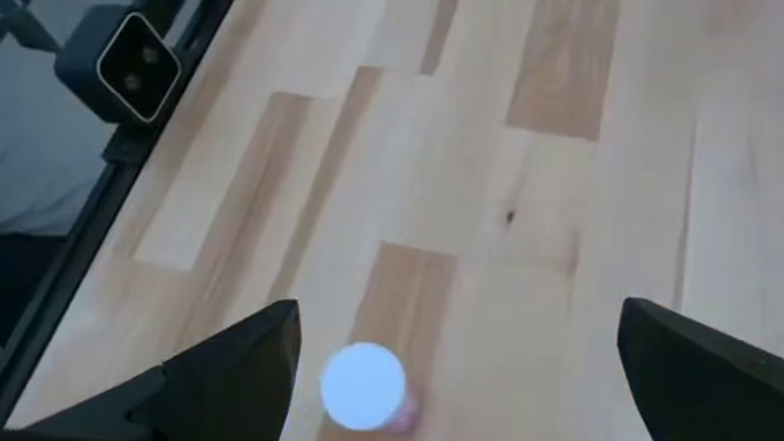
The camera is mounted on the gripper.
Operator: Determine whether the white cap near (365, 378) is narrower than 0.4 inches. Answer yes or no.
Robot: no
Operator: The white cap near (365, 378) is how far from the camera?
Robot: 6.5 inches, roughly.
